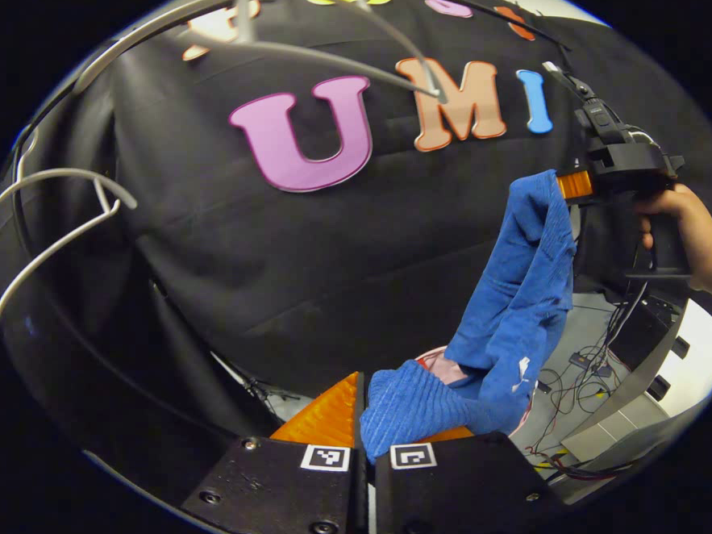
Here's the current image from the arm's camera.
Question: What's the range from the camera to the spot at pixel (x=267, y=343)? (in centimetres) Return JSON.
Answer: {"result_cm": 65.8}

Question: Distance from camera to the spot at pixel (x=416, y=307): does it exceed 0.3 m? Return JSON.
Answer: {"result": true}

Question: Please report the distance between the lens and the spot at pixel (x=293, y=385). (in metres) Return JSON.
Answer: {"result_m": 0.758}

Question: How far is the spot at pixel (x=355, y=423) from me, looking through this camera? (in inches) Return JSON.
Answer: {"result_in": 3.4}

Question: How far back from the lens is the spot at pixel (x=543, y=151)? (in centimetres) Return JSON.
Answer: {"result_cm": 61.0}

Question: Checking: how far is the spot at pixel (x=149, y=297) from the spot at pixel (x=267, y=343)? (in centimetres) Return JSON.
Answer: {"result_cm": 34.9}

